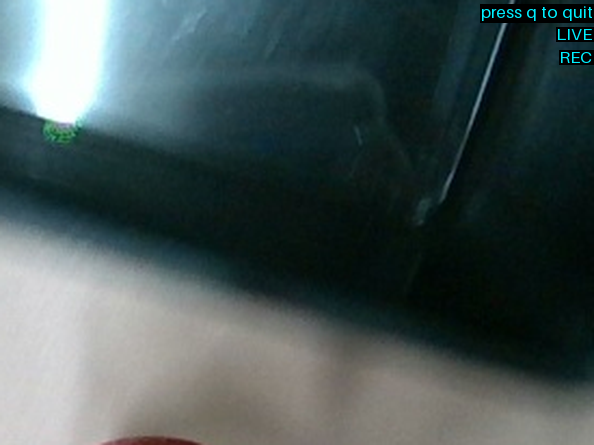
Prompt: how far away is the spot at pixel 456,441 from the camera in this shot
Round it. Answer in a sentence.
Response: That's 21 centimetres.

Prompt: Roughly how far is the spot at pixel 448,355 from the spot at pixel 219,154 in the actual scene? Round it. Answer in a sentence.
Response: That's roughly 10 centimetres.

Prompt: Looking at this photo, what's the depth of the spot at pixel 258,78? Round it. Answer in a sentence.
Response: The spot at pixel 258,78 sits about 20 centimetres away.

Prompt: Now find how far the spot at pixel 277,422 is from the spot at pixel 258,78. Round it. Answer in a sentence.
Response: The distance is about 8 centimetres.

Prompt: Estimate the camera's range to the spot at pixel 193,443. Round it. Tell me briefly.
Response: Roughly 15 centimetres.

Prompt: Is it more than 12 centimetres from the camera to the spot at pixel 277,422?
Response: Yes.

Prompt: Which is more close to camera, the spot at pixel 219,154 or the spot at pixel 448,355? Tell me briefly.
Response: the spot at pixel 448,355

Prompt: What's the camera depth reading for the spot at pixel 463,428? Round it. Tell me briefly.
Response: Close to 21 centimetres.

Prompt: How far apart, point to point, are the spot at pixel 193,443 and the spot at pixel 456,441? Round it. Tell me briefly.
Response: Roughly 9 centimetres.

